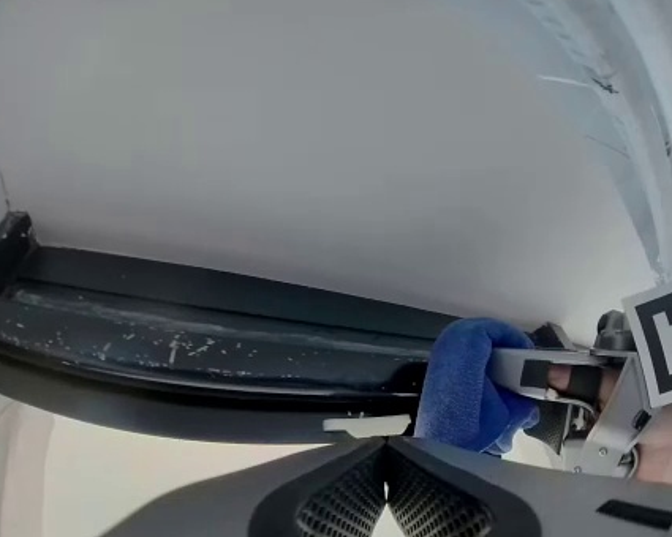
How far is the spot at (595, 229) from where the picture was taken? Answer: ~22.0 centimeters
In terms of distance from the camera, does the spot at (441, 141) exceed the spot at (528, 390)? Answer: yep
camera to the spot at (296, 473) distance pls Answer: ~6.3 centimeters
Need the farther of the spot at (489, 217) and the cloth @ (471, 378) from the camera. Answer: the spot at (489, 217)
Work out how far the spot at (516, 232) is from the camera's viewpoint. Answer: ~24.0 centimeters
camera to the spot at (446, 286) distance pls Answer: ~30.6 centimeters
